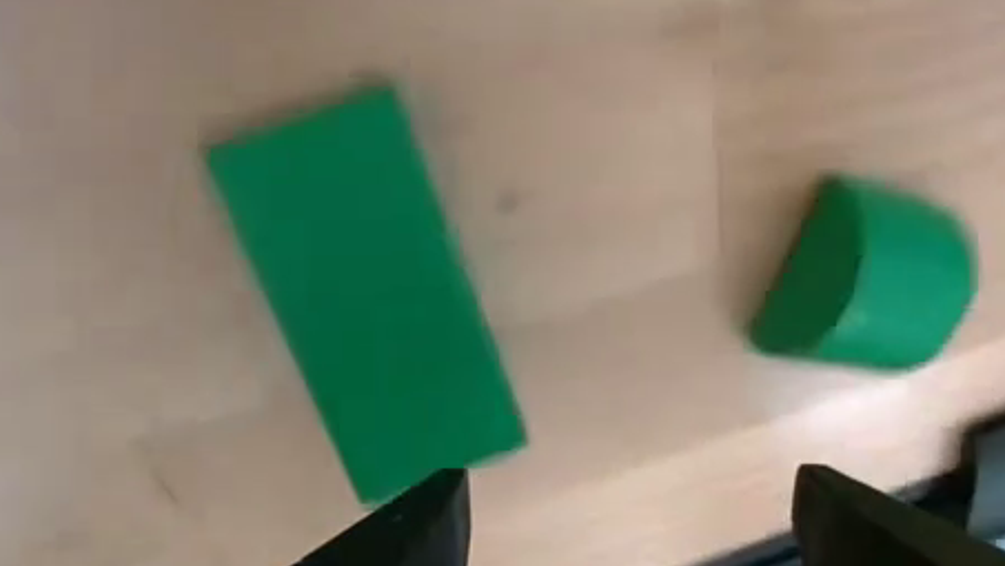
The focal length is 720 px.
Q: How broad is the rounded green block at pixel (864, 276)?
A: ~3.7 cm
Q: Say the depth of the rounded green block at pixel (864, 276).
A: ~13.4 cm
